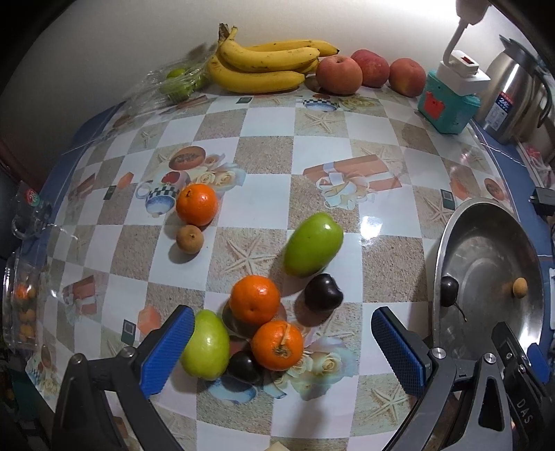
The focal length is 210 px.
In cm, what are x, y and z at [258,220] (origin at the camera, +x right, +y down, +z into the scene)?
(-2.1, -2.2, 19.5)

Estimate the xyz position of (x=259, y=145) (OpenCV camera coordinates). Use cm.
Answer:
(-2.5, -11.5, 22.9)

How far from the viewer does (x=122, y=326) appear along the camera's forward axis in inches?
6.43

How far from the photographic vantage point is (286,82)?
0.254 meters

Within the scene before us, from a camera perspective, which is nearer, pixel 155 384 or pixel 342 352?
pixel 155 384

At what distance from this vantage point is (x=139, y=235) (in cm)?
20.1

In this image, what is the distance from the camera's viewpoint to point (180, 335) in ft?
0.291

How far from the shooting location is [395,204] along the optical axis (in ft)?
0.624

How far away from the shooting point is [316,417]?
129mm

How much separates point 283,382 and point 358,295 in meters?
0.094

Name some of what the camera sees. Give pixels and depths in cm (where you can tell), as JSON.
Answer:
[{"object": "dark cherry", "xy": [243, 366], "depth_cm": 13.3}, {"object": "green fruit", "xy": [206, 345], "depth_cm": 12.6}, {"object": "longan", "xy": [189, 238], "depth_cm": 17.0}, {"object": "teal box", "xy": [447, 104]}]

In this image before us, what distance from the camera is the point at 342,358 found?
14.7 centimetres

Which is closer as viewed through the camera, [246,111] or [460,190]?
[460,190]

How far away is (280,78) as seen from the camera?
0.249 meters

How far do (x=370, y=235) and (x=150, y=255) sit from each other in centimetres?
21.7

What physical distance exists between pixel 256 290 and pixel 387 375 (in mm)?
131

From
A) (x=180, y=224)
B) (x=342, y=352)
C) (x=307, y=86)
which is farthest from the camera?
(x=307, y=86)

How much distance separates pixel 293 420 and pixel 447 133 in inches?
16.75
